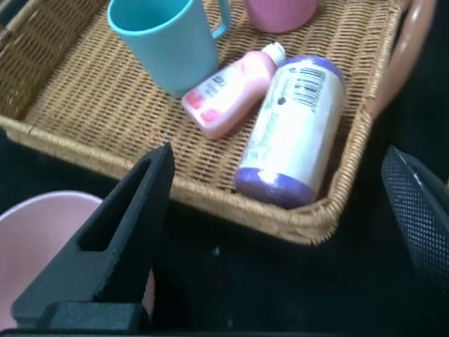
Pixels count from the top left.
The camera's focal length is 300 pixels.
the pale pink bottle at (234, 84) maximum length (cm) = 9.1
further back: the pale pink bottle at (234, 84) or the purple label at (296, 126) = pale pink bottle
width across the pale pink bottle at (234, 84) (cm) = 4.6
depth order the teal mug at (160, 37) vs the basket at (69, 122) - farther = basket
